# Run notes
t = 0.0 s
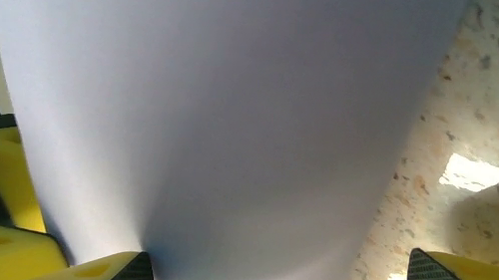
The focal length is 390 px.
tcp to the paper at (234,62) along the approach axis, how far 2.2 centimetres
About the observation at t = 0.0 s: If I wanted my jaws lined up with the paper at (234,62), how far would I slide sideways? Left 1.1 centimetres
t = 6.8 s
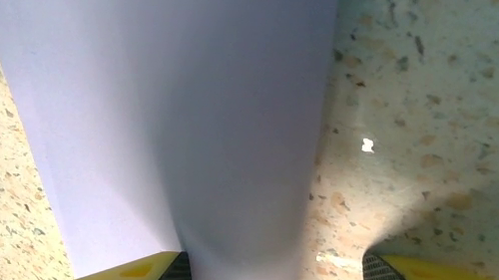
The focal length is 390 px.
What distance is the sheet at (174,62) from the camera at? 8.3 centimetres
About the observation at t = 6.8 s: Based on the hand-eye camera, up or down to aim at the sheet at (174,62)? Up
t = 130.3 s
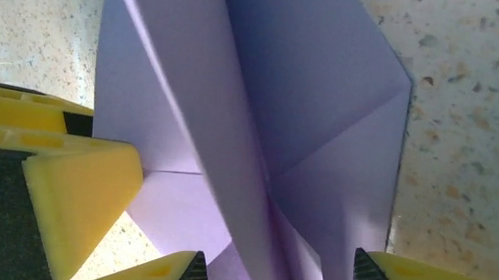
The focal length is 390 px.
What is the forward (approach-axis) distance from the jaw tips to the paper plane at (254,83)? 4.1 centimetres
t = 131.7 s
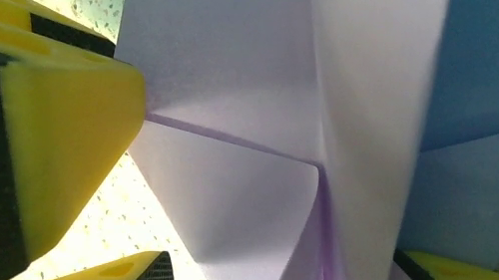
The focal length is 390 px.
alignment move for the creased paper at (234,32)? Left 1.1 centimetres, up 5.0 centimetres
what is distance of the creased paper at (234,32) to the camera 9.7 centimetres
